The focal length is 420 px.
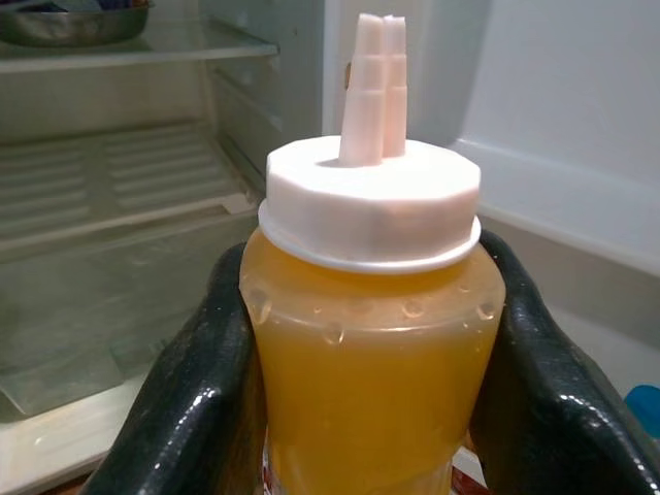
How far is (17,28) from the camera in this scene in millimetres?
351

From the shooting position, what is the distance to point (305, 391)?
0.203ft

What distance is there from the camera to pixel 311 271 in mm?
62

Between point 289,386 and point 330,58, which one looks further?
point 330,58

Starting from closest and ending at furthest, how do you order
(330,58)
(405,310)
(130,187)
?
1. (405,310)
2. (330,58)
3. (130,187)

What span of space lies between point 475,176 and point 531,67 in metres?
0.212

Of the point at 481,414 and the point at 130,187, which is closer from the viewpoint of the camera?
the point at 481,414

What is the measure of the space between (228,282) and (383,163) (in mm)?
32

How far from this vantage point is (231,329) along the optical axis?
0.202 ft

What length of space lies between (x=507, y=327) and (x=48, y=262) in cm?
45.8

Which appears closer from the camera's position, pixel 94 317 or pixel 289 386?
pixel 289 386

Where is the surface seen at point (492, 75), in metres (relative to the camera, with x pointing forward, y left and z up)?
(0.248, -0.097, 0.100)

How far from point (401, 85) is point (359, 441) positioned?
54 millimetres

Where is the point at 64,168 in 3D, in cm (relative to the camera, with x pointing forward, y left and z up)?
(48.2, 30.6, 8.7)

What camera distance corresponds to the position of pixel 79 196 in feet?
1.424

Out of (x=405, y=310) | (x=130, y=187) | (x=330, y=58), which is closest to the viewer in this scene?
(x=405, y=310)

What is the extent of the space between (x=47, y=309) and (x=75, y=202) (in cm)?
12.0

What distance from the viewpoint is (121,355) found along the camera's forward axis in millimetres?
516

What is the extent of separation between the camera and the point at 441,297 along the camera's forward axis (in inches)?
2.40

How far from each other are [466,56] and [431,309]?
238 mm

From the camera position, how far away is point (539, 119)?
9.42 inches

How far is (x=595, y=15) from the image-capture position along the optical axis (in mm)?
207

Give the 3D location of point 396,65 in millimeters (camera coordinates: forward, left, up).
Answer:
(61, -10, 26)
